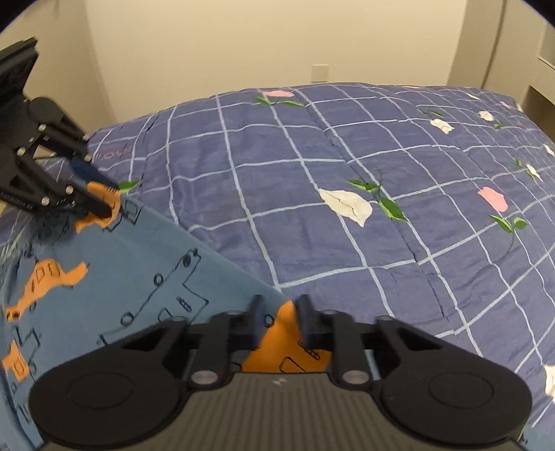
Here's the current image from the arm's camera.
<question>Estimate depth: the spot at pixel [173, 131]. Report lengths in millimeters. A rough figure will do. Reply in plain English.</question>
<answer>Around 270 mm.</answer>
<question>What's the depth to the spot at pixel [317, 340]? Report lengths in millimeters. A rough figure will do. Reply in plain English.</question>
<answer>I'd say 92 mm.</answer>
<question>Give me the depth of the spot at pixel [281, 144]. Report lengths in millimeters. A rough figure will do. Reply in plain English.</question>
<answer>Roughly 257 mm from the viewpoint.</answer>
<question>Depth estimate for the spot at pixel [392, 282], please. Report lengths in millimeters. A rough figure will do. Reply in plain English.</question>
<answer>168 mm, roughly.</answer>
